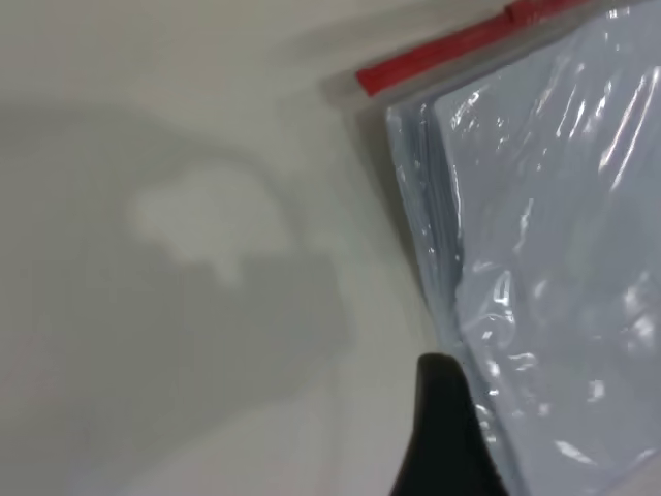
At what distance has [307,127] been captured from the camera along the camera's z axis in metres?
0.246

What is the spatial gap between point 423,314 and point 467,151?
7.2 centimetres

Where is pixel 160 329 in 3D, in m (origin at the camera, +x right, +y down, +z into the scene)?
(-0.064, 0.027, 0.229)

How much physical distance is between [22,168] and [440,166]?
6.12 inches

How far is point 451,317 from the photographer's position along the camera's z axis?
27.8 cm

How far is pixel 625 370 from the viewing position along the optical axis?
0.321m

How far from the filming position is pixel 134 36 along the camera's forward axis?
0.720ft

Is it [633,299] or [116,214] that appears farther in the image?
[633,299]

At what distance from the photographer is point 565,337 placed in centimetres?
30.4

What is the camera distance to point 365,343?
0.262m

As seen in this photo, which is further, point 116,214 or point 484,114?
point 484,114

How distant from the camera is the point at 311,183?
0.248m

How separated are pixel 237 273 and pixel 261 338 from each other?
2.7 centimetres

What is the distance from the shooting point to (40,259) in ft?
0.695

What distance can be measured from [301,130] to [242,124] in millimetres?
23

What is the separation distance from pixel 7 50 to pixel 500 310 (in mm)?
218

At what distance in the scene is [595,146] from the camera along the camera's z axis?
29.9cm

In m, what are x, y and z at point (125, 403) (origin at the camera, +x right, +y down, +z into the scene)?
(-0.075, 0.052, 0.225)

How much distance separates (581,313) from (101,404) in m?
0.218

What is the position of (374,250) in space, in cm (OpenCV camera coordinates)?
(1.5, -0.2, 26.1)
